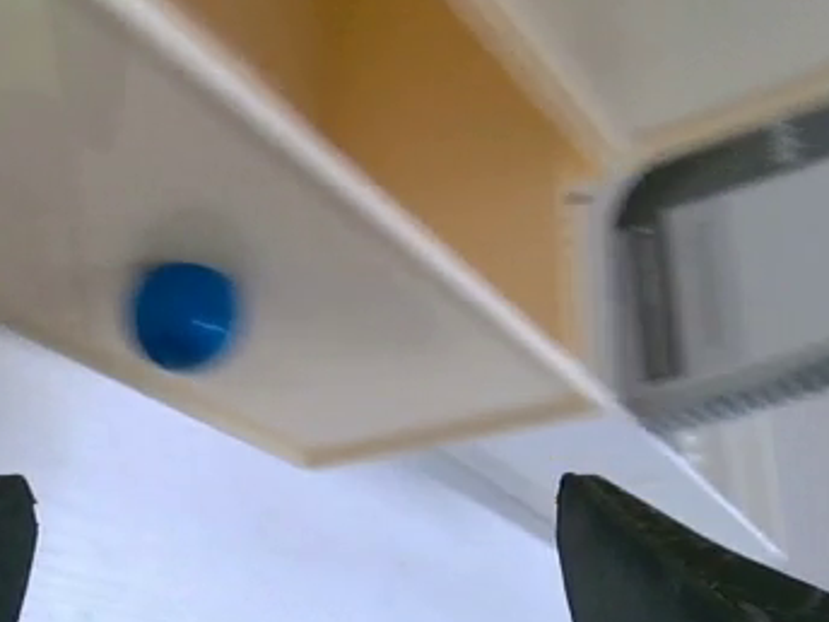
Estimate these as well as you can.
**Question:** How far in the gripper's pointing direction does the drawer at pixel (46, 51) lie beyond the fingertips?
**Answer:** 1.5 cm

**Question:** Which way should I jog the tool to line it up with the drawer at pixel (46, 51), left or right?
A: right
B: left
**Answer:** B: left

